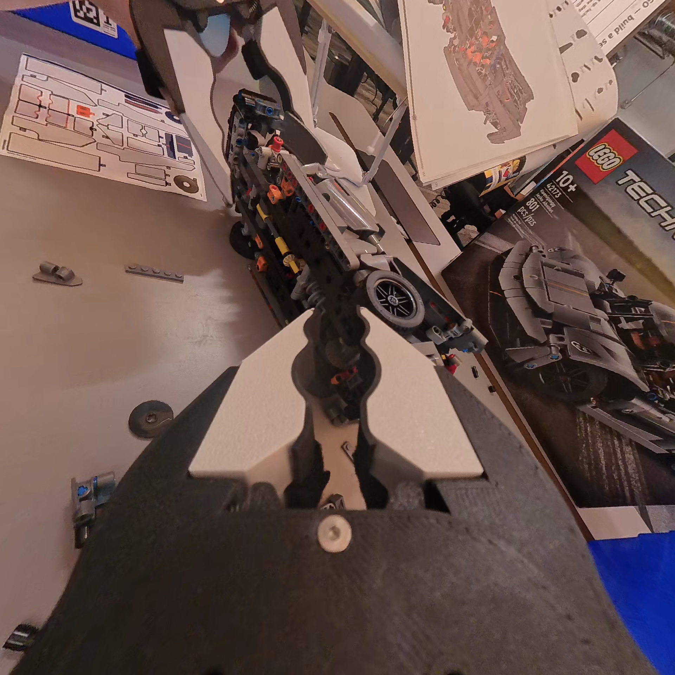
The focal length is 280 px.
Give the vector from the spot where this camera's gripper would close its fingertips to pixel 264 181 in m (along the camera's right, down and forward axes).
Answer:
(-0.059, -0.110, 0.074)

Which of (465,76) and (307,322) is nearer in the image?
(307,322)

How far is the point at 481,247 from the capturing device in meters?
0.438

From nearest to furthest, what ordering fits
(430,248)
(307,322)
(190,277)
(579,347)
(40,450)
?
(307,322)
(40,450)
(190,277)
(579,347)
(430,248)

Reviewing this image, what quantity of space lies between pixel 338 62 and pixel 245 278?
10.354 feet

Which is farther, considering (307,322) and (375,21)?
(375,21)

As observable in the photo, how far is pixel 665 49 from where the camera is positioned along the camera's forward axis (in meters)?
4.809

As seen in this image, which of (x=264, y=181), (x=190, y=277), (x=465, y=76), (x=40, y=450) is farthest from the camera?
(x=465, y=76)

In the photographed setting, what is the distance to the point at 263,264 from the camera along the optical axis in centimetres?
25.5

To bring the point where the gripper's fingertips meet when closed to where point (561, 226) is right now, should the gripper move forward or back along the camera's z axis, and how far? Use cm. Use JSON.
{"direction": "forward", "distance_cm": 20.2}

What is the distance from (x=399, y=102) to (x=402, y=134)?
8.848 ft

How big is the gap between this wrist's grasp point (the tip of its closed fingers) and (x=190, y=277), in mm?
168

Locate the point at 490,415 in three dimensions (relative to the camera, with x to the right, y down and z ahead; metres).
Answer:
(0.042, 0.021, 0.077)

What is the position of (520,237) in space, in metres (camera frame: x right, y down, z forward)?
(0.254, -0.139, 0.392)

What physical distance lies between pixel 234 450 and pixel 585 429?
1.448ft

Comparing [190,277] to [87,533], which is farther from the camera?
[190,277]

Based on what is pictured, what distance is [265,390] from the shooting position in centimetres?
8.4

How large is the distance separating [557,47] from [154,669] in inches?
21.94

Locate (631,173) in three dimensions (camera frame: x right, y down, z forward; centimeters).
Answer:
(31.5, -17.5, 30.3)

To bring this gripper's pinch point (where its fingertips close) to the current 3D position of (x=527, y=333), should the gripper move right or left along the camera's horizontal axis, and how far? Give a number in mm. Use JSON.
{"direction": "right", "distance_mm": 264}

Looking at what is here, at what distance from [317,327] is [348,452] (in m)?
0.150

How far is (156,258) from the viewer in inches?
9.58

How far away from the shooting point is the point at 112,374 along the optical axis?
186mm

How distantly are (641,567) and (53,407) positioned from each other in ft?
1.581

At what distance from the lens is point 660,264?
0.290 m

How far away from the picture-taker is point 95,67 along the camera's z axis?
0.320m

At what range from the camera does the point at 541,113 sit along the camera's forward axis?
0.335 m
